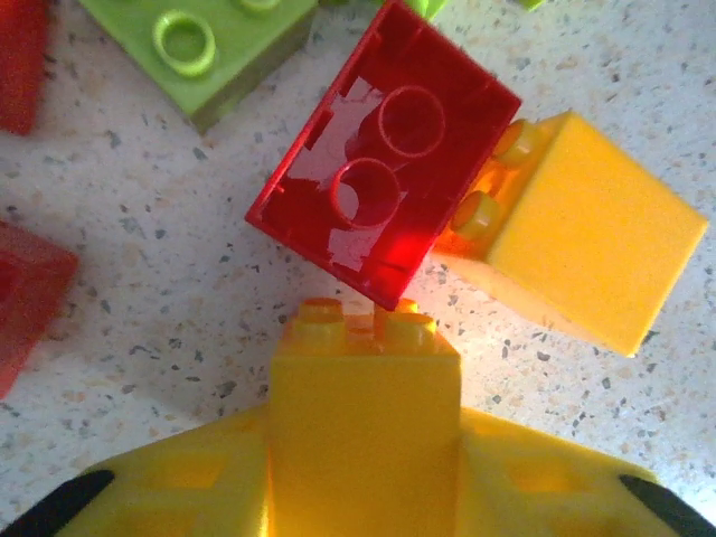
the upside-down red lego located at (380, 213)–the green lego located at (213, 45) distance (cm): 4.0
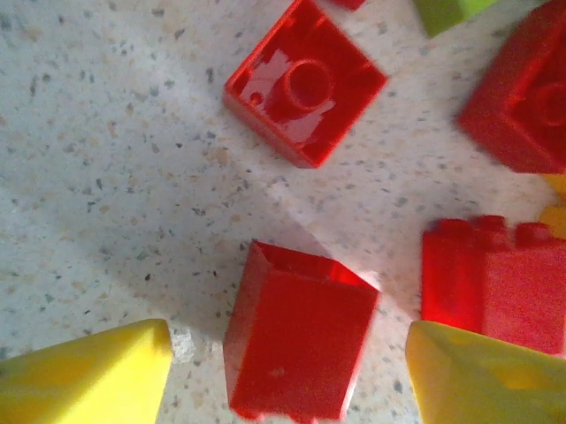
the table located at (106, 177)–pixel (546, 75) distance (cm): 13.7
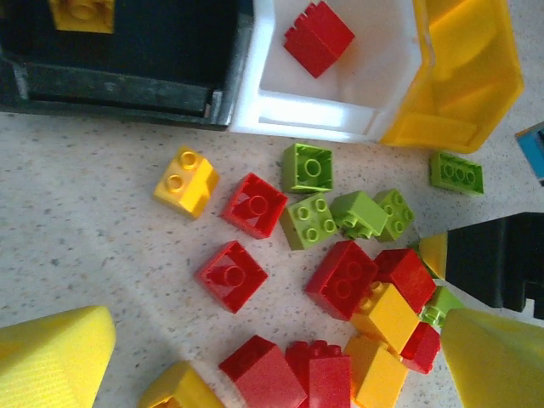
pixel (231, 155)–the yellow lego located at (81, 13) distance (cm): 12.2
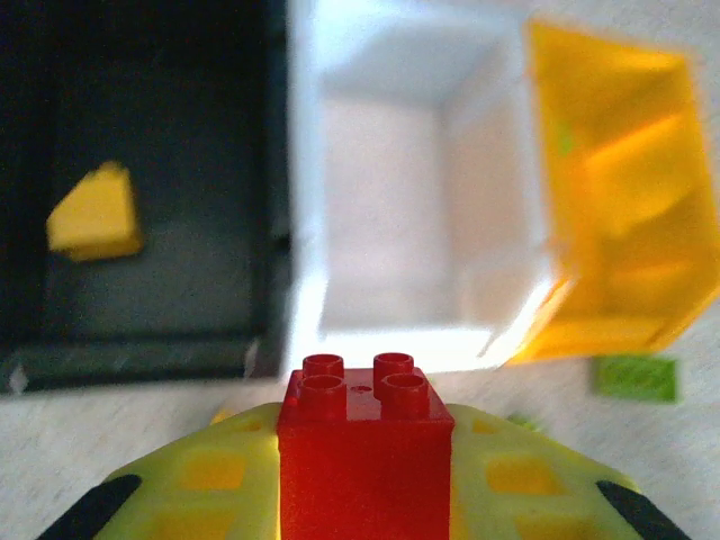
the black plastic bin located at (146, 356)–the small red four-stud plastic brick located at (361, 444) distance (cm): 14.4
